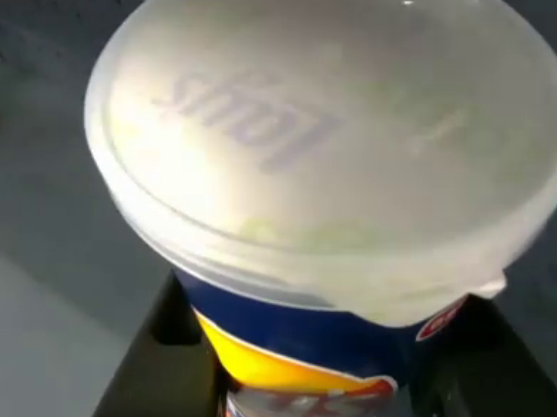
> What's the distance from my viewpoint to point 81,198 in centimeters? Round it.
34
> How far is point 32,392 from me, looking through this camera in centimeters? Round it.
25
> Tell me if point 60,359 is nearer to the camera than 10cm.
No.
